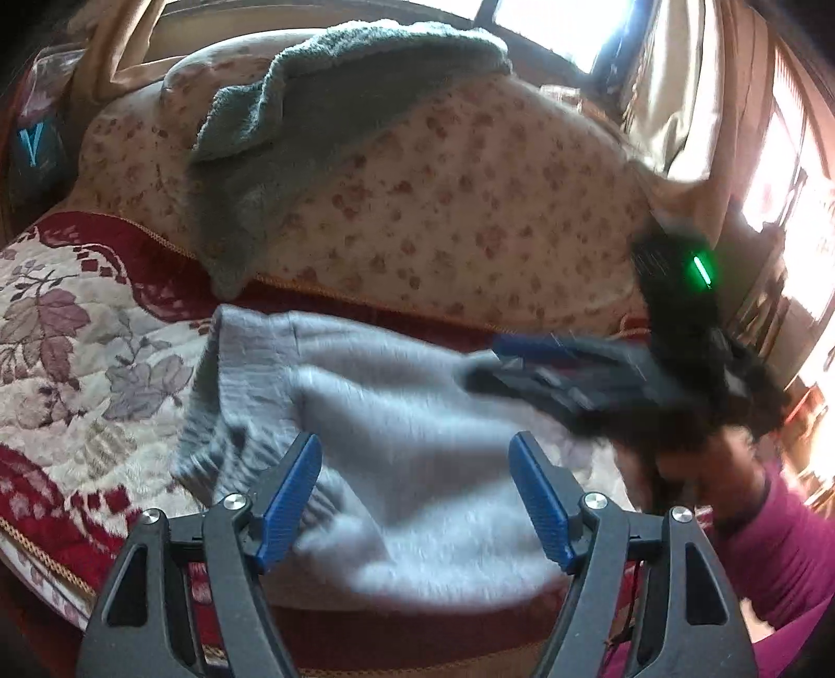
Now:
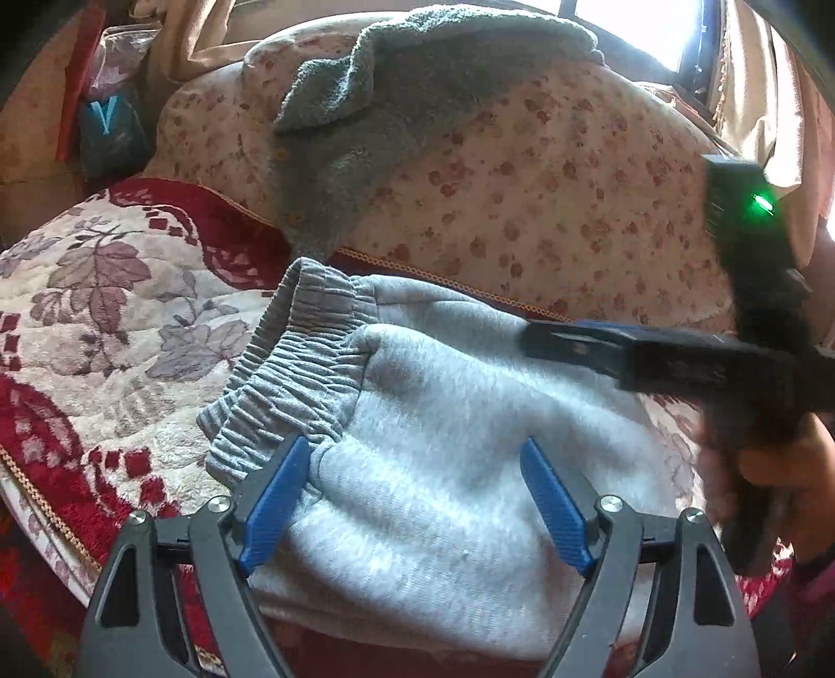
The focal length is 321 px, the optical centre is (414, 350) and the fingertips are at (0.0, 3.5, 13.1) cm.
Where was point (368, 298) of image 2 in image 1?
[288, 337]
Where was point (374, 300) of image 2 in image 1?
[294, 337]
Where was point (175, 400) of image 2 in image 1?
[135, 438]
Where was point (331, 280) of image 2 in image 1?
[254, 326]
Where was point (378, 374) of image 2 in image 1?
[315, 409]
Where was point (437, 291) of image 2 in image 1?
[351, 326]
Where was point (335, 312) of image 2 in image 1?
[261, 354]
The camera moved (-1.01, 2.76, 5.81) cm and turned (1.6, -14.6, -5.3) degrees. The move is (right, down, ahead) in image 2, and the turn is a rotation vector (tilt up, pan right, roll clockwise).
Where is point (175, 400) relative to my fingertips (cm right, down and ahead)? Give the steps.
Same point in image 1: (135, 438)
Lens distortion: too large to triangulate
Depth by eye ≈ 22.6 cm
Right of the camera ≈ -21.6 cm
Down from the camera ≈ 4.5 cm
From the fingertips = (right, down, depth) - fingertips = (-21.6, 4.5, 22.6) - (0.0, 3.5, 13.1) = (-21.6, 1.0, 9.5) cm
If I closed now, would that point be between the fingertips? no
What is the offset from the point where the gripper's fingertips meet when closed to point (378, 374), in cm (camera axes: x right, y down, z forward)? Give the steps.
Same point in image 1: (315, 409)
Lens distortion: small
With the camera's turn undone = (315, 409) rotated by (-1.6, 14.6, 5.3) degrees = (394, 410)
Shift in y = 410 - 374 = 36 px
Pixels from centre = 410 - 350 = 60 px
Depth = (focal length * move down - pixels from centre * move ahead) / shift = (321 * 2.76 - 60 * 5.81) / 36 = (885.96 - 348.6) / 36 = 537.36 / 36 = 14.9 cm
Right of the camera = (x - centre x) * depth / focal length = (378 - 414) * 14.9 / 321 = -1.7 cm
Down from the camera = (y - centre y) * depth / focal length = (374 - 350) * 14.9 / 321 = 1.1 cm
From the fingertips = (right, down, depth) - fingertips = (-1.7, 1.1, 14.9) - (0.0, 3.5, 13.1) = (-1.7, -2.4, 1.8) cm
If I closed now, would that point be between the fingertips? no
